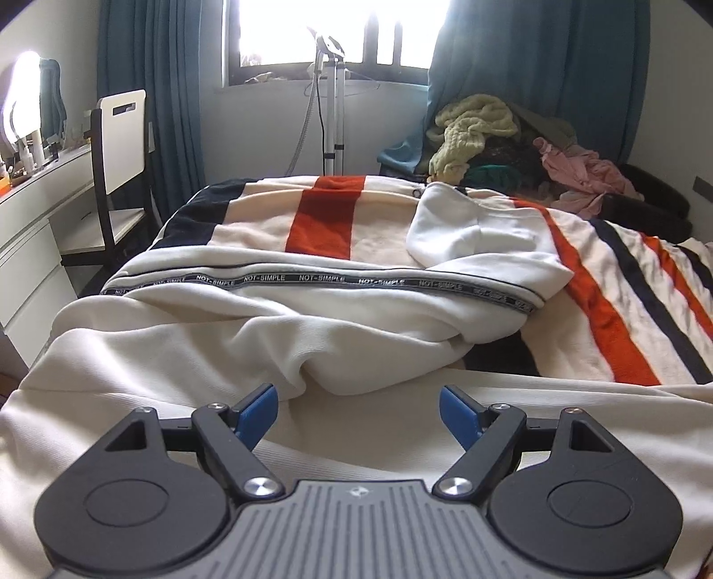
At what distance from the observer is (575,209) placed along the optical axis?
1113 mm

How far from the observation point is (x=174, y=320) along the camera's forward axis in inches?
10.76

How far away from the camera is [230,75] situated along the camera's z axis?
4.562 ft

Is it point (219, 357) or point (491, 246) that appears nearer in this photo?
point (219, 357)

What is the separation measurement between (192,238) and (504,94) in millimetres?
1671

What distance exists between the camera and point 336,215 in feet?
1.756

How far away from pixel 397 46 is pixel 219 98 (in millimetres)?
1001

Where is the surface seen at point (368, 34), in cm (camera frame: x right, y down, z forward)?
(4.6, -148.0, 133.4)

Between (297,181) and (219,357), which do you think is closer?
(219,357)

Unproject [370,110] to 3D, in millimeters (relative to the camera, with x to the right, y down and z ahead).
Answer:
(55, -1012, 1474)

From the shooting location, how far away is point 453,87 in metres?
1.312

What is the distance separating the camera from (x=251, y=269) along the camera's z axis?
31.6cm

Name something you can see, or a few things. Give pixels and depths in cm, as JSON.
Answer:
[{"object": "pole", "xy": [332, 102], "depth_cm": 139.0}, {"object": "cream-white ribbed garment", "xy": [276, 339], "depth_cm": 24.1}]

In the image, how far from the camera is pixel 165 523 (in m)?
0.042

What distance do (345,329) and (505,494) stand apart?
0.189 metres

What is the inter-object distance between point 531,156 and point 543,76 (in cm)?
64.0

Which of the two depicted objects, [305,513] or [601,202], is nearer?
[305,513]

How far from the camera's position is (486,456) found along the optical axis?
7.0 cm
